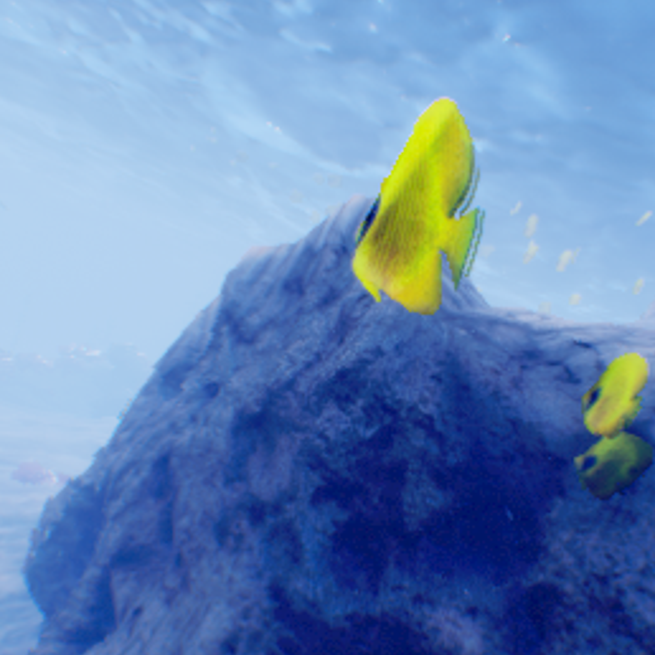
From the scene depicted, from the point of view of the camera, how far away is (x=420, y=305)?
205 cm

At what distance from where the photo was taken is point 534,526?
5.08 m

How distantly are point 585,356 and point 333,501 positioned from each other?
2.03 meters

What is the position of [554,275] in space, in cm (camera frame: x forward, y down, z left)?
(3576, -227, -1031)

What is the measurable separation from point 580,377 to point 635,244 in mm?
23048

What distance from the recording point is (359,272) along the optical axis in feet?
7.29

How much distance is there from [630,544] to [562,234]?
2541 cm

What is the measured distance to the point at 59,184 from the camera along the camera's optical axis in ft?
213

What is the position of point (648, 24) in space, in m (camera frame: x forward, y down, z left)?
(13.49, -5.07, -5.45)

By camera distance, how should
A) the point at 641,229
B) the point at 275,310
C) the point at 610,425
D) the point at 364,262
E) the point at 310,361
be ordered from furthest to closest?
the point at 641,229, the point at 275,310, the point at 310,361, the point at 610,425, the point at 364,262

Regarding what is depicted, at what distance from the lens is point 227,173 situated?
38.7 metres

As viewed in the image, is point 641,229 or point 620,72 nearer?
point 620,72

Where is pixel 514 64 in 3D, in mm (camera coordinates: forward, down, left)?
(16854, -5388, -3930)

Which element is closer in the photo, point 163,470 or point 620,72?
point 163,470

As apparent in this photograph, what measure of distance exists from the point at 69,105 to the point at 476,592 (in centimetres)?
3460

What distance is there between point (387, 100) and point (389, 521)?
704 inches

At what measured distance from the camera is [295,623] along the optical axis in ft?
17.8

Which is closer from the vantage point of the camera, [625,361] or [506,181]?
[625,361]

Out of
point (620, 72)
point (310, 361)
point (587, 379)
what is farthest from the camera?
point (620, 72)

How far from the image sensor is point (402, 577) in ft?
17.2

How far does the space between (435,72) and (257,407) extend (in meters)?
14.3

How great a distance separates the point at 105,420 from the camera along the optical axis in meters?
32.7

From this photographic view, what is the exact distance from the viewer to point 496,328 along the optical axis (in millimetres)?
5677
